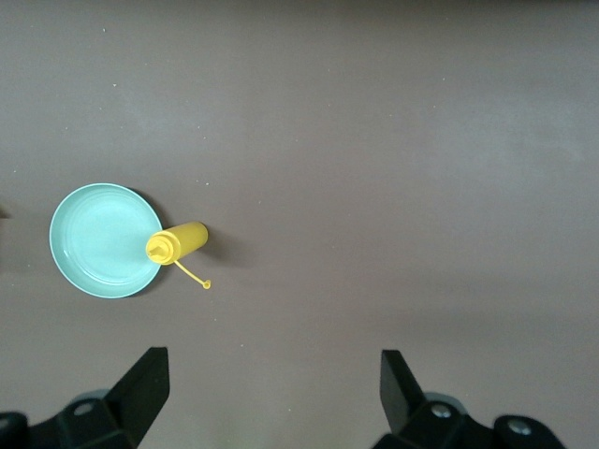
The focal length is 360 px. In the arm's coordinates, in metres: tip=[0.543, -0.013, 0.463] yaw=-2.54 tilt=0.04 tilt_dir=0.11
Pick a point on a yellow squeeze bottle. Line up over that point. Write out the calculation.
Yellow squeeze bottle: at (178, 242)
Spot straight below the gripper: (302, 234)
Gap right in the picture ≈ -0.166 m
Gap up in the picture ≈ 0.007 m, ignoring height (the point only appears below the landing spot because of the viewpoint)
Picture right, in the arm's axes = (cos(yaw), sin(yaw)) = (cos(-2.54), sin(-2.54)) = (-0.824, -0.566)
Picture up, in the arm's axes = (-sin(yaw), cos(yaw)) = (0.566, -0.824)
Move = gap right * picture right + gap up * picture up = -0.166 * (-0.824, -0.566) + 0.007 * (0.566, -0.824) = (0.141, 0.088) m
New position = tip + move = (0.543, -0.013) + (0.141, 0.088) = (0.684, 0.075) m
Distance to move = sqrt(0.141^2 + 0.088^2) = 0.166 m
Lined up already (within 0.02 m)? 0.166 >= 0.02, so no
